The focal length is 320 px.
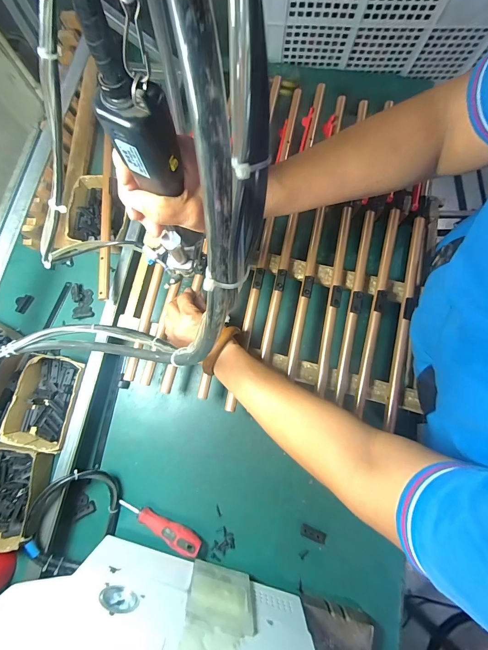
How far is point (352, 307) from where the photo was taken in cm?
50.1

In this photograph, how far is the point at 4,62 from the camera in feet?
2.112

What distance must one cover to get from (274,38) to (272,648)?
1068mm

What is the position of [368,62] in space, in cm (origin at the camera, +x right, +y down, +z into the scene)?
(29.9, -63.7, 73.4)

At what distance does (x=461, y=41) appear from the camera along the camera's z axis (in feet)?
2.303

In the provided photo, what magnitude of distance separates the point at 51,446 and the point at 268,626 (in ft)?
1.244

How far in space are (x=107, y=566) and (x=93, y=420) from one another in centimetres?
19.1

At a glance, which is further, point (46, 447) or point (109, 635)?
point (46, 447)

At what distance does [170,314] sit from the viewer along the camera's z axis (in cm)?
47.6

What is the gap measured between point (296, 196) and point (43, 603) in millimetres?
502

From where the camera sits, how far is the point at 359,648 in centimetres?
47.9

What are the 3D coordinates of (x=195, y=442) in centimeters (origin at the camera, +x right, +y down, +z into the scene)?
(-8.2, 19.4, 54.3)

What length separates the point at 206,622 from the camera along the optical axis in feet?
1.275

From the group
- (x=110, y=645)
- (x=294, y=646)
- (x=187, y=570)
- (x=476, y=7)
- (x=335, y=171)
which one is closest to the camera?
(x=335, y=171)

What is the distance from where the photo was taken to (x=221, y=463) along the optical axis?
53.8 centimetres

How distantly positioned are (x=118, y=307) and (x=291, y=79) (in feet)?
1.961

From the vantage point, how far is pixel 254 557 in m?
0.514

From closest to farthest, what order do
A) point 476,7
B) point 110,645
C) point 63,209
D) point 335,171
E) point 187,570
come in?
point 63,209
point 335,171
point 110,645
point 187,570
point 476,7

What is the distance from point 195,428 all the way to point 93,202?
45.1 cm

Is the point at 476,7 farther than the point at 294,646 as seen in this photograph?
Yes

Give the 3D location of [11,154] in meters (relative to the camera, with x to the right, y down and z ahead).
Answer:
(-0.627, -0.461, 0.802)

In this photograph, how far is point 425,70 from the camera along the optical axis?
2.535 ft
